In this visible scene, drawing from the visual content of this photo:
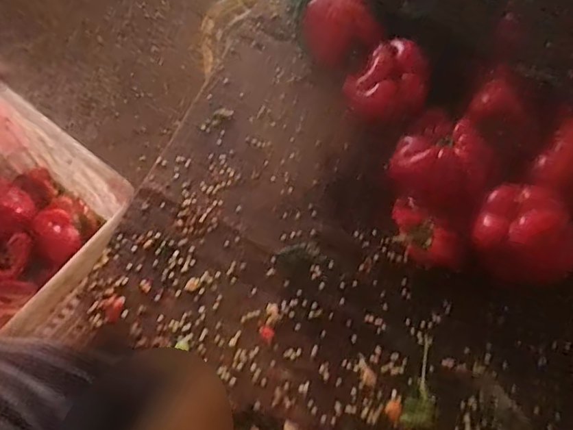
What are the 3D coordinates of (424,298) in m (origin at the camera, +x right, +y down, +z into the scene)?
(0.151, 0.092, 0.568)

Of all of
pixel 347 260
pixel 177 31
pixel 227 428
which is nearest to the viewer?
pixel 227 428

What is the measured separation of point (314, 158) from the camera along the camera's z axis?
24.98 inches

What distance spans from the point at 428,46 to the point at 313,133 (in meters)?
0.171

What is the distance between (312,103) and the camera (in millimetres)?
672

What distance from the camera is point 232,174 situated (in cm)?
62.2

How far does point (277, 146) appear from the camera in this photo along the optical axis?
641 mm

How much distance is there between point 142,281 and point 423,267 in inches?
12.18

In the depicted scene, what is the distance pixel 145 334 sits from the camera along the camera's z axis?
53.7 centimetres

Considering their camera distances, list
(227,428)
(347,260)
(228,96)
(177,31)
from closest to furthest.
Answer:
(227,428), (347,260), (228,96), (177,31)

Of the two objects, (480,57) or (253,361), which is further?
(480,57)

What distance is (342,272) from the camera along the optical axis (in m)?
0.572

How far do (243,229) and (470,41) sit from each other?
1.124 ft

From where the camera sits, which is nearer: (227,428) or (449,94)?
(227,428)

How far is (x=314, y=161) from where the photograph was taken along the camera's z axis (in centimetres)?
63.3

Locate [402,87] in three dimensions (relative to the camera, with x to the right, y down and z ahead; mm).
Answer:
(136, -149, 607)

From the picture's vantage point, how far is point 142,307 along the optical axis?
54.8 centimetres

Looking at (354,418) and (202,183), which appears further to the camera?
(202,183)

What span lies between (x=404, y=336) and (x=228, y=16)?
0.515 meters

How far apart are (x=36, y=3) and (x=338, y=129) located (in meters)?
1.063

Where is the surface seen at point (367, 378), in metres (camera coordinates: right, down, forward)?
(0.082, 0.166, 0.529)

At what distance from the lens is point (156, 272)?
0.565 m

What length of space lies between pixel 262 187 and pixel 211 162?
0.070 m
